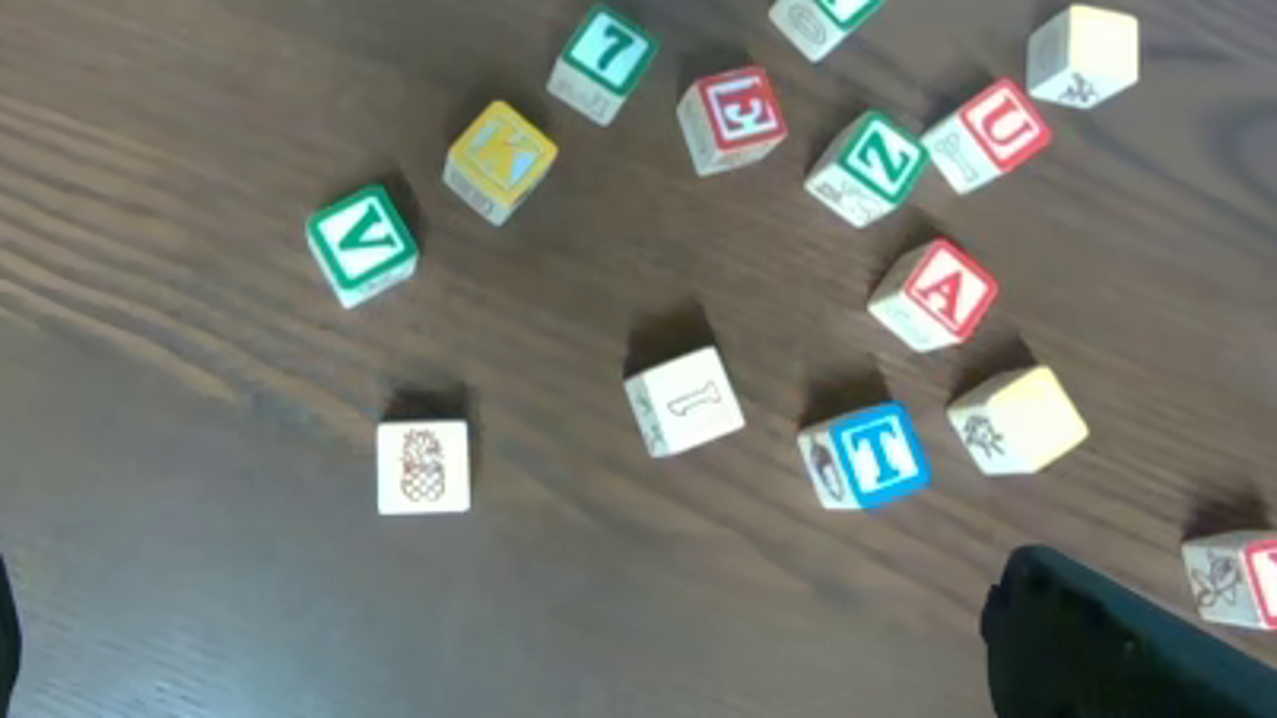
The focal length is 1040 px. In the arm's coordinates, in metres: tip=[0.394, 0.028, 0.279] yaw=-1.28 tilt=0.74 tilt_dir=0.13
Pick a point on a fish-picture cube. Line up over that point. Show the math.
Fish-picture cube: pixel (608, 52)
Where the gripper would land: (375, 554)
Gap right in the image ≈ 0.080 m
Gap up in the image ≈ 0.185 m
Image right, in the arm's axes = (cos(yaw), sin(yaw)) = (cos(-1.28), sin(-1.28)) = (0.287, -0.958)
Image up, in the arm's axes = (-sin(yaw), cos(yaw)) = (0.958, 0.287)
Move = gap right × image right + gap up × image up = 0.080 × (0.287, -0.958) + 0.185 × (0.958, 0.287) = (0.200, -0.024) m
Target = tip + move = (0.394, 0.028) + (0.200, -0.024) = (0.594, 0.004) m
Distance to move = √(0.200² + (-0.024)²) = 0.201 m
Lined up before the move (within 0.02 m)? 0.201 ≥ 0.02, so no
